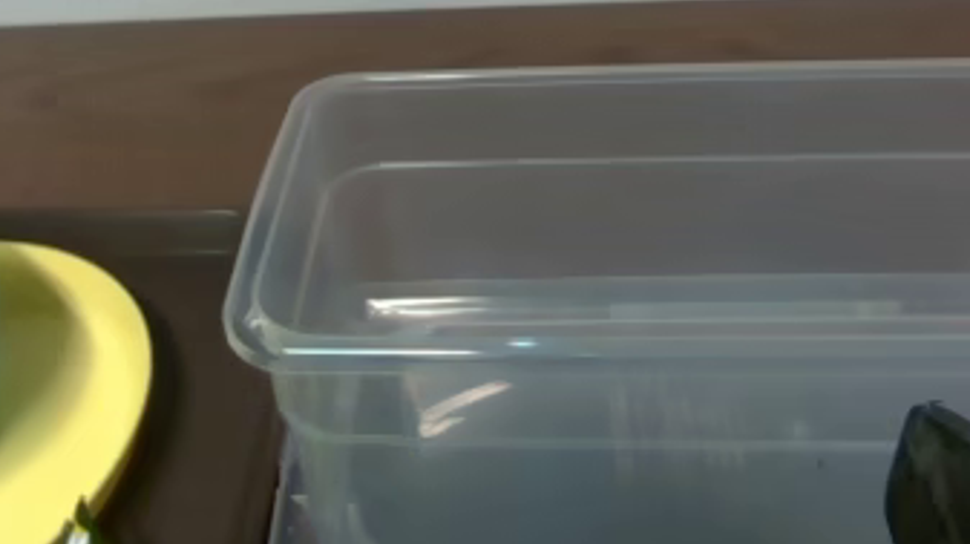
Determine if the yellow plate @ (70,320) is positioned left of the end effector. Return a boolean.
true
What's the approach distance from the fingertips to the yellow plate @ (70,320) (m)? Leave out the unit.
0.217
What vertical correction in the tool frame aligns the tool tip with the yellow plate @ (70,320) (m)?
down by 0.134
